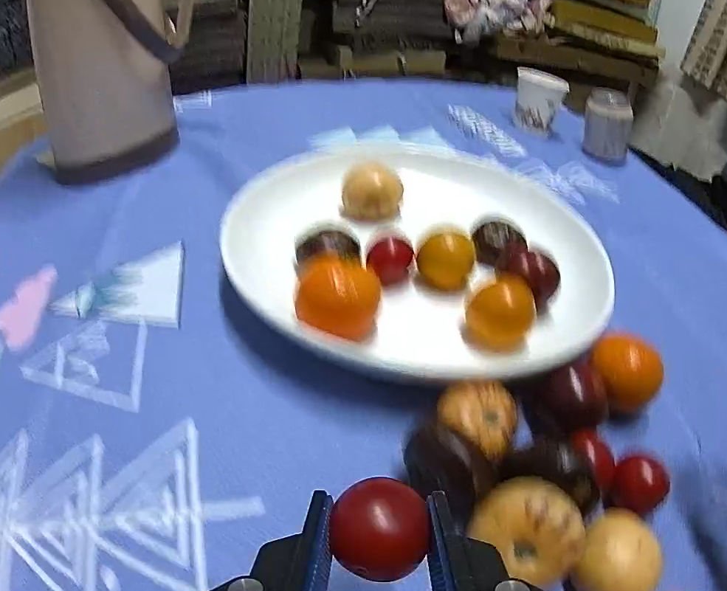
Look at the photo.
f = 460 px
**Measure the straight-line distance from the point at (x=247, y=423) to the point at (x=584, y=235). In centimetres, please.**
About 26.4 cm.

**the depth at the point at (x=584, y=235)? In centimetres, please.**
About 30.8 cm.

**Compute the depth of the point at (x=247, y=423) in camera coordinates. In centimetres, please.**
About 21.1 cm.

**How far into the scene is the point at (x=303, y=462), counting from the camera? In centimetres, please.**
About 19.6 cm.

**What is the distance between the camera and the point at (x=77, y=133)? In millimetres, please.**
About 399 mm.

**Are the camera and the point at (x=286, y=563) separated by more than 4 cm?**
Yes.

